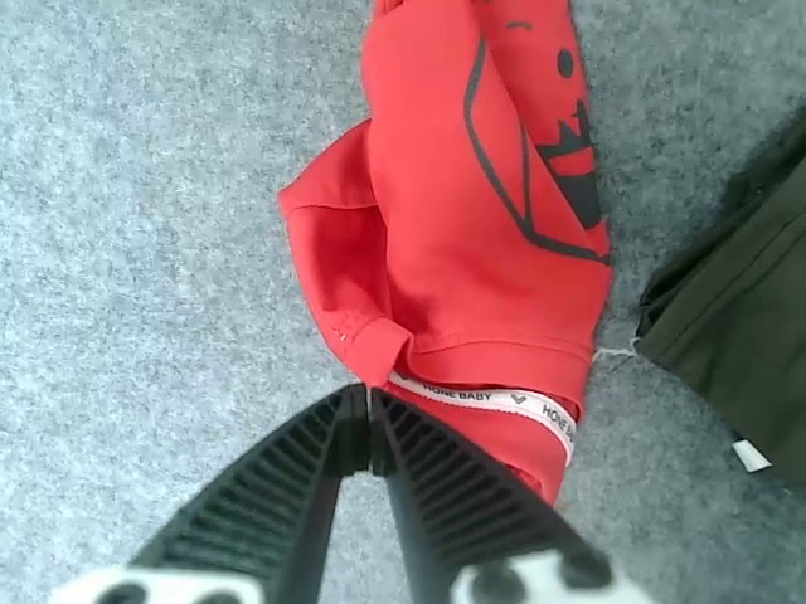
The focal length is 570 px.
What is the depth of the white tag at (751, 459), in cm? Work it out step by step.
True size: about 1.5 cm
Edges: (735, 443), (760, 469)
Size in the image = sqrt((760 - 735)^2 + (469 - 443)^2) = 36 px
Depth = focal length * true size / size in the image = 570 * 1.5 / 36 = 23.8 cm
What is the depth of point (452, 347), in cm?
20.7
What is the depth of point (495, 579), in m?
0.07
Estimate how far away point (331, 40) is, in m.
0.24
